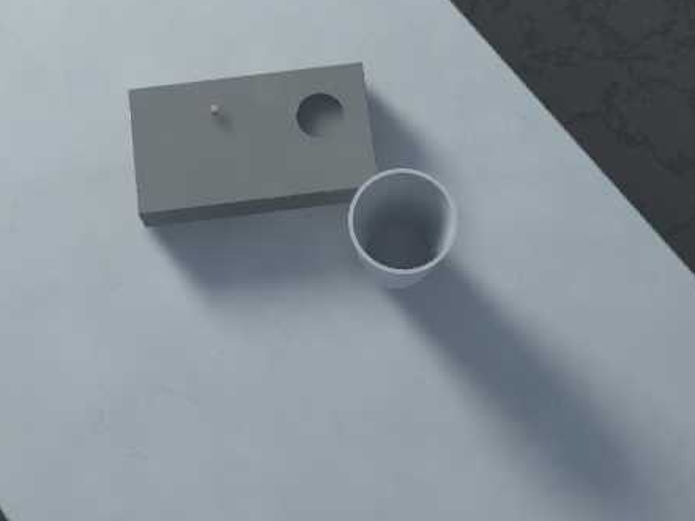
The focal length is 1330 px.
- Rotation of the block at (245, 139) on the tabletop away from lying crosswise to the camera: 7 deg
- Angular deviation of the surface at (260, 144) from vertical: 90 deg
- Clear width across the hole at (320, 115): 1.5 inches
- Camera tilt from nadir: 13 deg
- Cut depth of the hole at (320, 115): 0.4 inches
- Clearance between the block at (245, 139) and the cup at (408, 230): 0.6 inches
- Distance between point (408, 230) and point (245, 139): 5.7 inches
